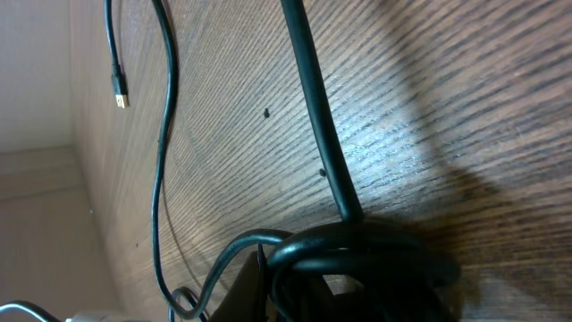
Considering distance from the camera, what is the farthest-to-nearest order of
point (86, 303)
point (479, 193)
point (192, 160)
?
point (86, 303)
point (192, 160)
point (479, 193)

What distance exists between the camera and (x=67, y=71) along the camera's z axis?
1.664 ft

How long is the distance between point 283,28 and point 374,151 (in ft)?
0.190

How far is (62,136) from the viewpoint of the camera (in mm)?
675

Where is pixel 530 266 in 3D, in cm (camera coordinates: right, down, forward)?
(5.7, 2.5, 6.6)

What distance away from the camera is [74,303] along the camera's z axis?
2.059 feet

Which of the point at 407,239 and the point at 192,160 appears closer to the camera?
the point at 407,239

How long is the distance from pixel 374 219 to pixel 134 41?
0.235m

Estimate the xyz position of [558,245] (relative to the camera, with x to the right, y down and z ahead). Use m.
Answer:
(0.059, 0.018, 0.062)

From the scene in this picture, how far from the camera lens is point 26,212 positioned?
0.640 meters

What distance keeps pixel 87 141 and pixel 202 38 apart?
0.489 m

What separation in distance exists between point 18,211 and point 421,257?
0.842 m

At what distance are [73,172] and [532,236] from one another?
0.864 m

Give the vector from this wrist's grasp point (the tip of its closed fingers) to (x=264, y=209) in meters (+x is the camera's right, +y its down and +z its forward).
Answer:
(-0.009, -0.011, 0.048)

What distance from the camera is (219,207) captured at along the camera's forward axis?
0.586 ft

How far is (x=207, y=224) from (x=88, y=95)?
35.9cm

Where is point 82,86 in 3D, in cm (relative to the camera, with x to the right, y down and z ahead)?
(-31.4, -11.6, 45.0)

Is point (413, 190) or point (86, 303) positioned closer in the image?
point (413, 190)

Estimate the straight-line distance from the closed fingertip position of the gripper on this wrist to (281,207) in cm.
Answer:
3.9

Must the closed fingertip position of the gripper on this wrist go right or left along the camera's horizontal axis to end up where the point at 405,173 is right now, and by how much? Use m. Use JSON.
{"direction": "right", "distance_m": 0.036}

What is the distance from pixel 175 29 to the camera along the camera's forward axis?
6.91 inches

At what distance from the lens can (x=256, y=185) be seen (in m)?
0.143

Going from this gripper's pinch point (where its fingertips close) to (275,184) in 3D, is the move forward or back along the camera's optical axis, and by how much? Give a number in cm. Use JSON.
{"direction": "forward", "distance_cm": 3.7}

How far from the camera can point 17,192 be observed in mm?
643

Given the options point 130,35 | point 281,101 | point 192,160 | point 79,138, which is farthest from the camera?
point 79,138

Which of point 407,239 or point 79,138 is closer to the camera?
point 407,239

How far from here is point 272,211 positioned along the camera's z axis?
0.138m
